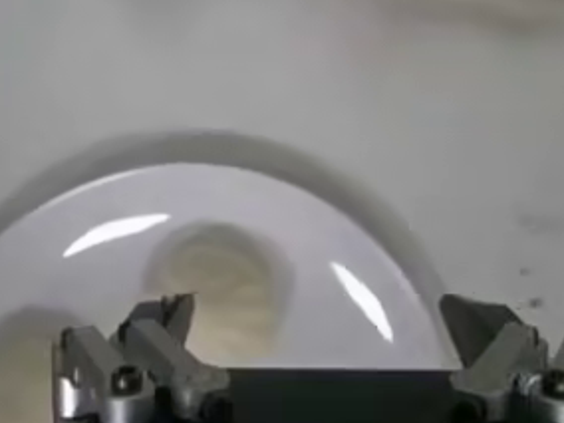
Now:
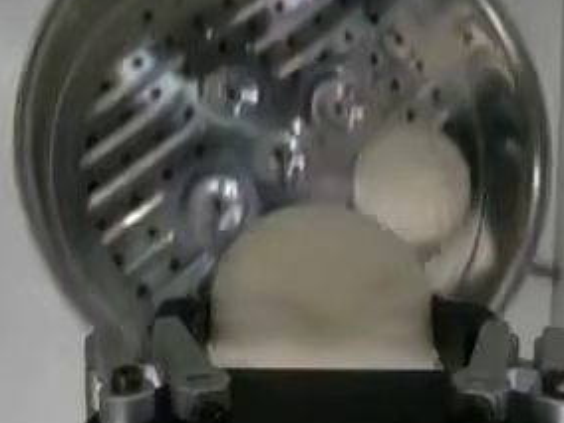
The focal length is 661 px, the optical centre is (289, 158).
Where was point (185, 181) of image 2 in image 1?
out of view
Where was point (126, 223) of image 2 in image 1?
out of view
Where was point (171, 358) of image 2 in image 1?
on the gripper
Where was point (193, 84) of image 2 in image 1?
out of view
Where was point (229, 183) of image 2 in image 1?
out of view
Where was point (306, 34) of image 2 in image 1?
out of view
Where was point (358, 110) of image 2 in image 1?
out of view
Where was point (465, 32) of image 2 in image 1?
out of view
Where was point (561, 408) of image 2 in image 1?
on the gripper
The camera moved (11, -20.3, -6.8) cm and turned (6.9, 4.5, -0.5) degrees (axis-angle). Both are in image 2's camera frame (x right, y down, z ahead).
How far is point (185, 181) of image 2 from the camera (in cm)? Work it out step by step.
In image 1: out of view, so can't triangulate
Depth by eye ≈ 40.7 cm
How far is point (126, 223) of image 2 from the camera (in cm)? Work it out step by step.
In image 1: out of view, so can't triangulate
Depth by eye ≈ 39.4 cm
